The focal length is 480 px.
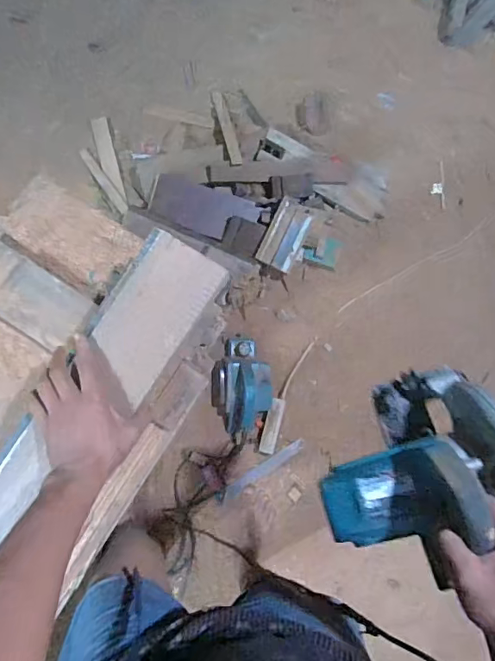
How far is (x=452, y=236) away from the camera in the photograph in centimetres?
175.8

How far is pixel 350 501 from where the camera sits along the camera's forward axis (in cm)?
52.8

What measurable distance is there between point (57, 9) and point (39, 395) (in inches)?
67.91

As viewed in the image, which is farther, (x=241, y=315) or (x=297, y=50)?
(x=297, y=50)

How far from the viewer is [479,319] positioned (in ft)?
5.77

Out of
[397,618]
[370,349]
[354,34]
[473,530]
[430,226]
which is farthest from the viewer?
[354,34]

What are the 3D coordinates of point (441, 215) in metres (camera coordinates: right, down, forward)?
(0.708, -0.419, 1.745)

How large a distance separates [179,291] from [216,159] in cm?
105.7

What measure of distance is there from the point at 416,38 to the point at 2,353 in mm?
1962

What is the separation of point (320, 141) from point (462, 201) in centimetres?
57.2

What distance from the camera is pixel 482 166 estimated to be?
178.0 centimetres

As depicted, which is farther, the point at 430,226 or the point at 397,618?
the point at 430,226

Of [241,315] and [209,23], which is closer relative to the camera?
[241,315]

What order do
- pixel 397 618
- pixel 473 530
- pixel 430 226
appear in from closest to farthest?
1. pixel 473 530
2. pixel 397 618
3. pixel 430 226

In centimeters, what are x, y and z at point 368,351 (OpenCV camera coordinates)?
(39.7, 6.9, 157.3)

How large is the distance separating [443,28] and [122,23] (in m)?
1.21

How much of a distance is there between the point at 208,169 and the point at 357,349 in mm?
748

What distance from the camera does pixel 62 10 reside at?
1713mm

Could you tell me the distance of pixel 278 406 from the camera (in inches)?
54.19

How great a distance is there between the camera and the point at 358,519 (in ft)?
1.71

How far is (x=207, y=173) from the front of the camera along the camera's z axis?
151.9 cm

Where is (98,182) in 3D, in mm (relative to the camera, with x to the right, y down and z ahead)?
(-470, -467, 1516)

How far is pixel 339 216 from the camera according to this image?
5.052 ft
